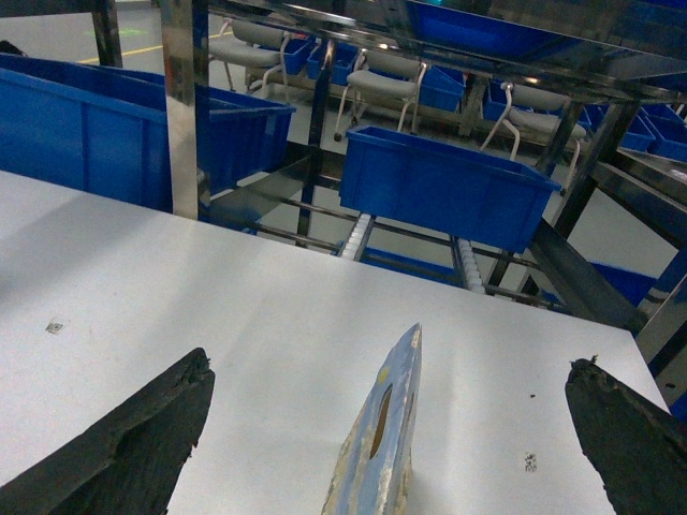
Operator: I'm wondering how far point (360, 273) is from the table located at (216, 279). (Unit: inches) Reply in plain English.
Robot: Measured point to point, the table located at (216, 279) and point (360, 273) are 7.1 inches apart.
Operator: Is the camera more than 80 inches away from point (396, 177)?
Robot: no
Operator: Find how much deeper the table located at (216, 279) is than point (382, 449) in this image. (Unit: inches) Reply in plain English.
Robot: The difference in camera distance, the table located at (216, 279) minus point (382, 449), is 11.9 inches.
